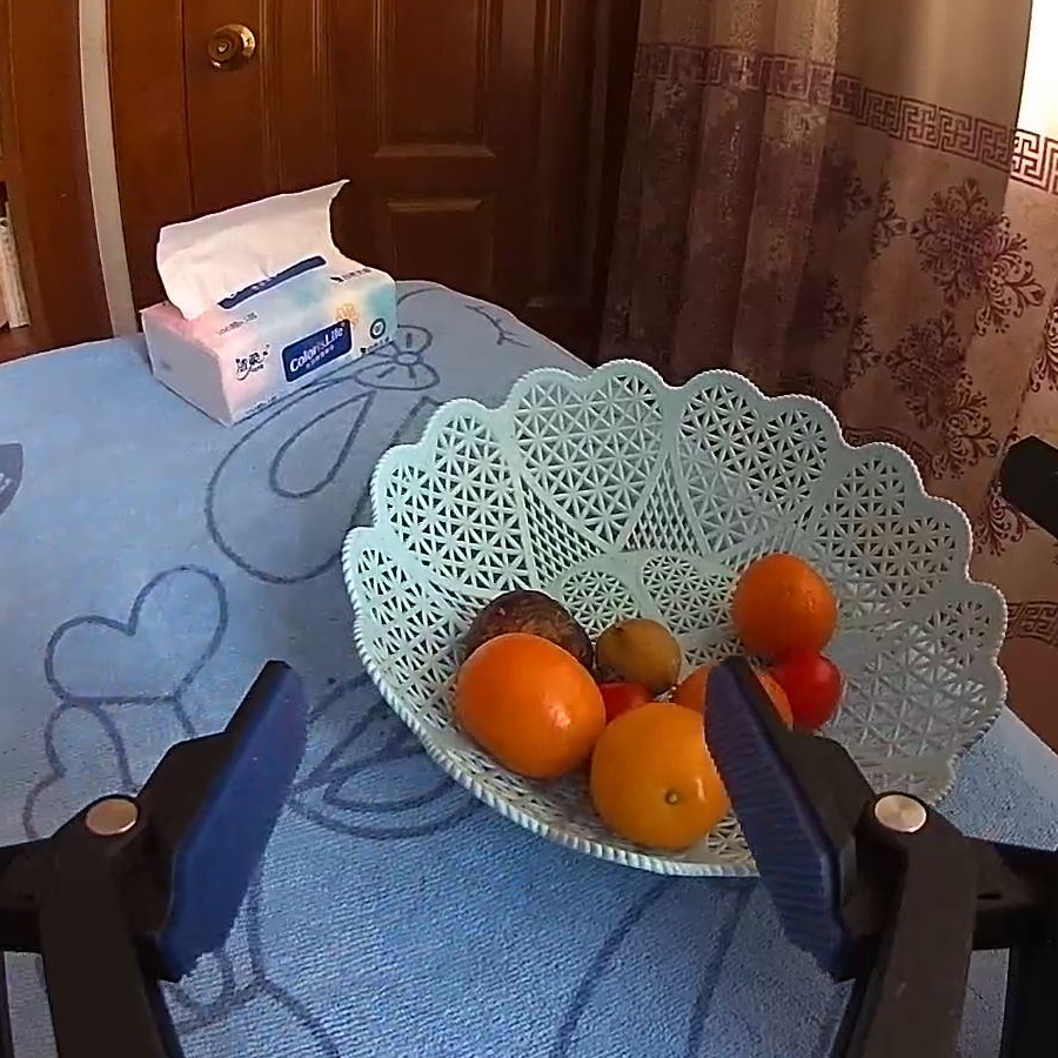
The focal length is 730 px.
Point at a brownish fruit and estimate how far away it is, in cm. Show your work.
Position in the image: (542, 610)
Endpoints: (472, 623), (584, 632)
Span in the image = √((584 − 472)² + (632 − 623)²) = 112 px
Real span ≈ 3.7 cm
Distance = focal length × real span / span in the image = 730 × 3.7 / 112 = 24.1 cm
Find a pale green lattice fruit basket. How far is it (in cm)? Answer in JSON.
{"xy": [620, 494], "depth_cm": 30.3}
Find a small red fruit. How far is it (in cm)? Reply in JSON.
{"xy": [809, 680], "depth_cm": 21.1}
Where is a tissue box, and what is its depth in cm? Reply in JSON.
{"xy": [267, 340], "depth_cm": 35.8}
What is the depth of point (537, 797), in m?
0.17
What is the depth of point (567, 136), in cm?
106.7
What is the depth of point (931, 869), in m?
0.06
